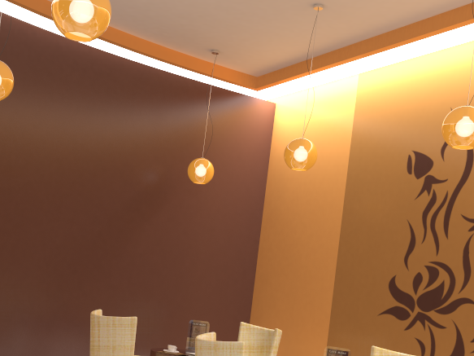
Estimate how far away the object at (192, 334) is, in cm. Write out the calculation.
Opposite edges: (198, 320), (192, 355)
True size ≈ 35.0 cm
Size in pixels = sqrt((198 - 192)^2 + (355 - 320)^2) = 36 px
Focal length ≈ 720 px
Distance = focal length * true size / size in pixels = 720 * 35.0 / 36 = 700.0 cm
